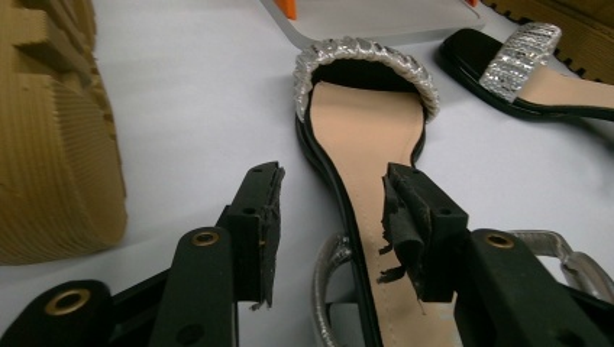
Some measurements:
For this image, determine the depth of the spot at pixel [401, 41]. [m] 0.284 metres
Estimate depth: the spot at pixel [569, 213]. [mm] 216 millimetres
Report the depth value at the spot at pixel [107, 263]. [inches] 5.1 inches
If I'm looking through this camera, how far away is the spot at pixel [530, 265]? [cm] 6.3 centimetres
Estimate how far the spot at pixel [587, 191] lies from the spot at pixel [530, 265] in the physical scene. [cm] 23.9 centimetres
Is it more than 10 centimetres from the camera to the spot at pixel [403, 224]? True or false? false
